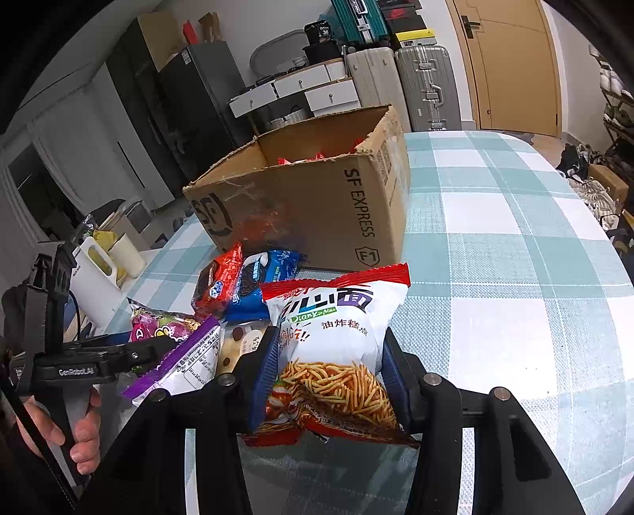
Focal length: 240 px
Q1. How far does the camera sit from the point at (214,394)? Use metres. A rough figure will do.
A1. 0.06 m

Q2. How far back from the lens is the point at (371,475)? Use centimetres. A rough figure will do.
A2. 10 cm

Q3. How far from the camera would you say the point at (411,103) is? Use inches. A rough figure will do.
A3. 47 in

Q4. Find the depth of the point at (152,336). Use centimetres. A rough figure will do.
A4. 16 cm

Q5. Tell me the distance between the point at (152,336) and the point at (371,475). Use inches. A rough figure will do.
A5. 8 in

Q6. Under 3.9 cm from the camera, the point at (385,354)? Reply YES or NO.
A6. NO

